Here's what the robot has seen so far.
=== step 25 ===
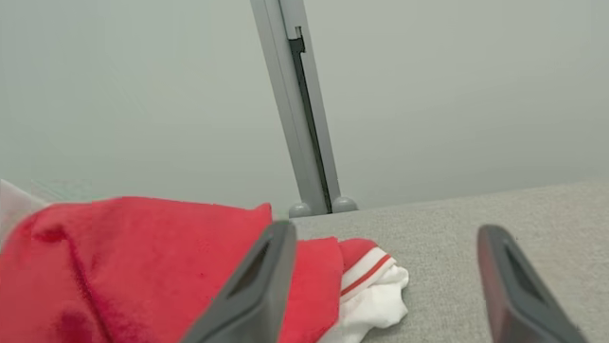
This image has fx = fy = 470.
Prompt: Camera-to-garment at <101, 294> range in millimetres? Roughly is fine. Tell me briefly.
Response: 217 millimetres or so.

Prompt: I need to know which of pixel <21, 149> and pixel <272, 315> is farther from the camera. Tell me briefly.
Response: Pixel <21, 149> is deeper.

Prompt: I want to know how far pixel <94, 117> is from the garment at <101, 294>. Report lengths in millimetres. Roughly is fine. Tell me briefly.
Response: They're about 570 millimetres apart.

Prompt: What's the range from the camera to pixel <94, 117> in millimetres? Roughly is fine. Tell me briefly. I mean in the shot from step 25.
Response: About 732 millimetres.

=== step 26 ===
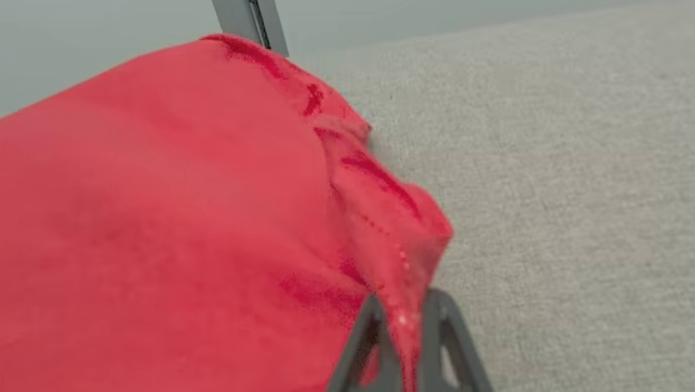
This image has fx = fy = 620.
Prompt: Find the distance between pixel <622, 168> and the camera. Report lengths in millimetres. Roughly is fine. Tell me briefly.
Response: Estimated at 231 millimetres.

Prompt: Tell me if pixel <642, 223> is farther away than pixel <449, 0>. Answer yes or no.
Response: no

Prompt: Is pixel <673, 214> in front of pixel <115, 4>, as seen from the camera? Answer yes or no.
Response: yes

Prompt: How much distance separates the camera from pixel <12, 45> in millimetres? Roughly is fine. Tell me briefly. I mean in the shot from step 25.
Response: 710 millimetres, roughly.

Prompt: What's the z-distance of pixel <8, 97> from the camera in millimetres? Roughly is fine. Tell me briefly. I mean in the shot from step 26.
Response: 739 millimetres.

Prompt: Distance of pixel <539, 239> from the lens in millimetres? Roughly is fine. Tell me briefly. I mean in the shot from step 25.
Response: About 307 millimetres.

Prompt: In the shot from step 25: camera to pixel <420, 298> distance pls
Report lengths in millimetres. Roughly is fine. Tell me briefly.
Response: 273 millimetres or so.

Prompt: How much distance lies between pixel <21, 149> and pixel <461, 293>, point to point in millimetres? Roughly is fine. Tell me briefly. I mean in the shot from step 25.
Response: I get 725 millimetres.

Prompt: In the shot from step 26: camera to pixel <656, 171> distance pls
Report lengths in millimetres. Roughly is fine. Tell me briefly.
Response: Around 226 millimetres.

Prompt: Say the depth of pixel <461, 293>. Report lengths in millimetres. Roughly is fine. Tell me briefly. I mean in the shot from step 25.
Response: Maybe 269 millimetres.

